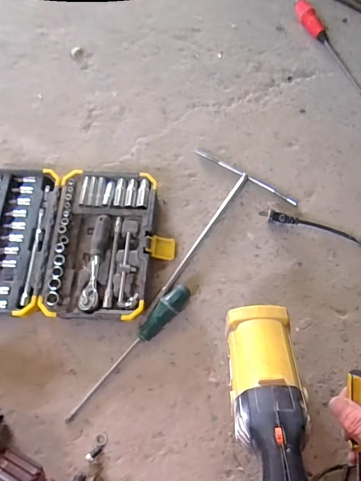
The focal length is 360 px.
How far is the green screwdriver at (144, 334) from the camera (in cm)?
50.7
